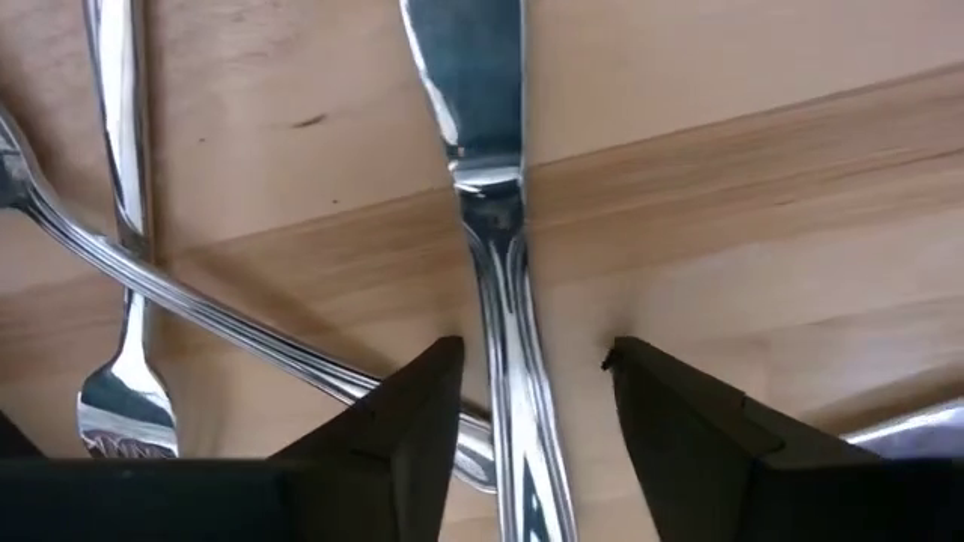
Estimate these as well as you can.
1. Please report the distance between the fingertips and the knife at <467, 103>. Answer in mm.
It's 59 millimetres.
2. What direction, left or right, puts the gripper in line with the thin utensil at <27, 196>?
Easy: left.
